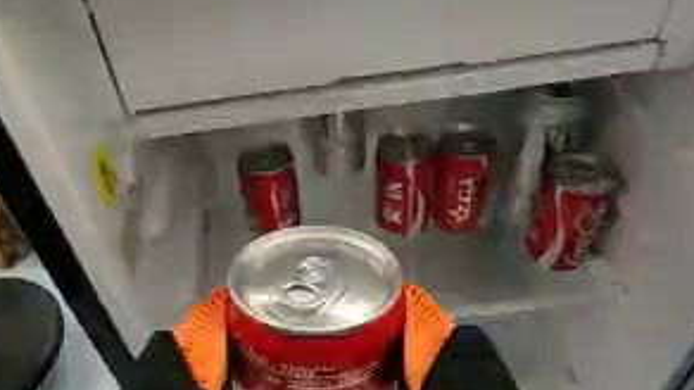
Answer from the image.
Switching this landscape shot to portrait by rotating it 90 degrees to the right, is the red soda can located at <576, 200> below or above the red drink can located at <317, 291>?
Below

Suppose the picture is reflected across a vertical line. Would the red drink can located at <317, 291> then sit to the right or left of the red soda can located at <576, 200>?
Right

